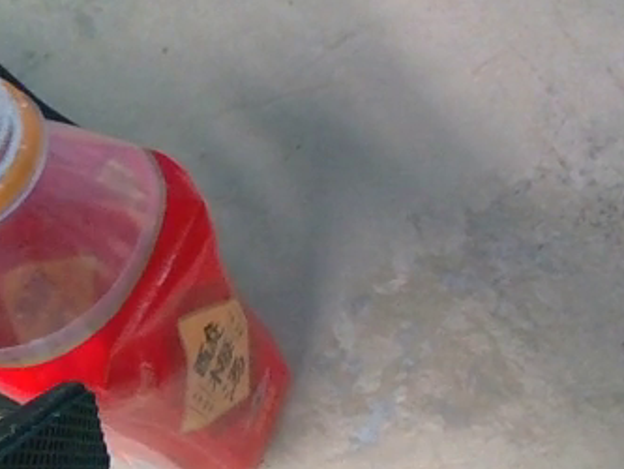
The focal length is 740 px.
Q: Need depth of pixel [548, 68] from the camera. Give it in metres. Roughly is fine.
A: 0.37 m
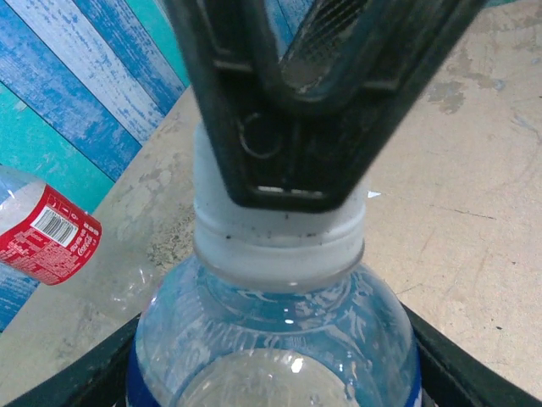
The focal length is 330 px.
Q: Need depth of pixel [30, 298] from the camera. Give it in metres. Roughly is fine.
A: 0.48 m
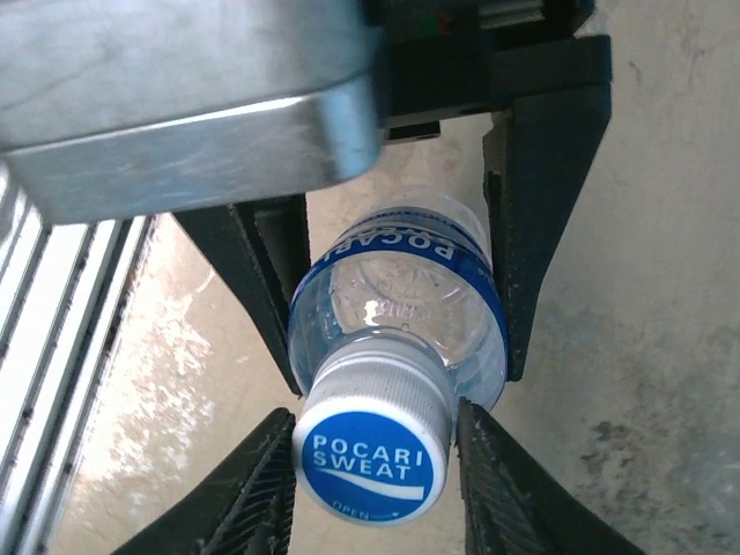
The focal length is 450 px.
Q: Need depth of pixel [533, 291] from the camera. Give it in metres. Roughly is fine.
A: 0.11 m
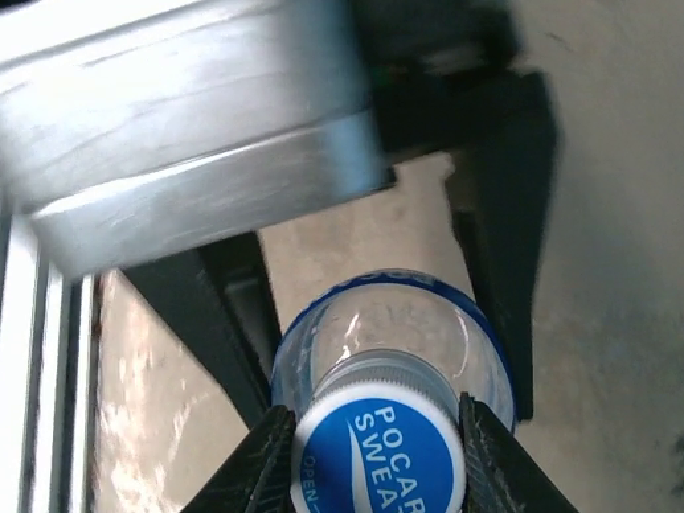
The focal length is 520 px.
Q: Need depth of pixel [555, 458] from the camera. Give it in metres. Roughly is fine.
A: 0.33 m
